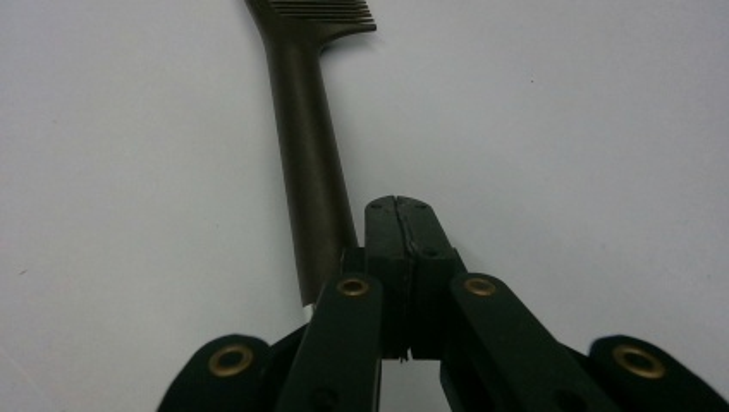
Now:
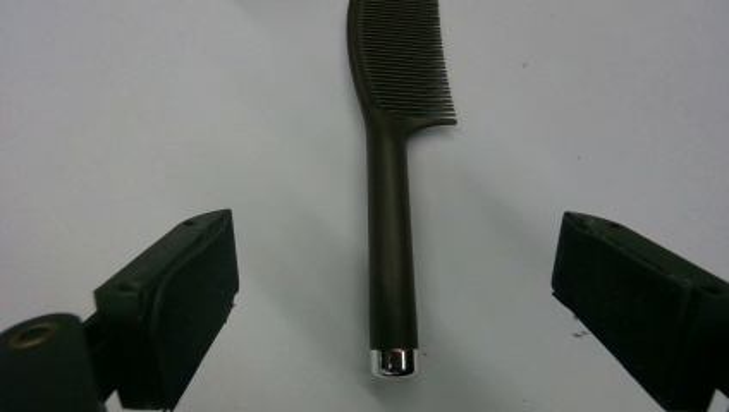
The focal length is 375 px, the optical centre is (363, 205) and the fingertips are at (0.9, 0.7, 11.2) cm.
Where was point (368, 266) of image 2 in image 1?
[287, 203]
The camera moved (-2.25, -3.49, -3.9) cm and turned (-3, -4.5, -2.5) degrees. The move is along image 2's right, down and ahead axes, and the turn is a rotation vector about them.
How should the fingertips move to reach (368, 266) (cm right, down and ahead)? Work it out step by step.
In image 1: (287, 203)
Lens distortion: small
With the camera's turn undone = (287, 203) rotated by (3, 4.5, 2.5) degrees = (318, 181)
Shift in y = 181 - 266 = -85 px
Pixels from centre = 181 - 205 = -24 px
Depth = (focal length * move down - pixels from centre * move ahead) / shift = (375 * (-3.49) - (-24) * (-3.9)) / (-85) = (-1308.75 - 93.6) / (-85) = -1402.35 / (-85) = 16.5 cm
Right of the camera = (x - centre x) * depth / focal length = (368 - 363) * 16.5 / 375 = 0.2 cm
Down from the camera = (y - centre y) * depth / focal length = (266 - 205) * 16.5 / 375 = 2.7 cm
Offset = (right, down, depth) - fingertips = (0.2, 2.7, 16.5) - (0.9, 0.7, 11.2) = (-0.7, 2.0, 5.3) cm
Is that point where the fingertips would close? no
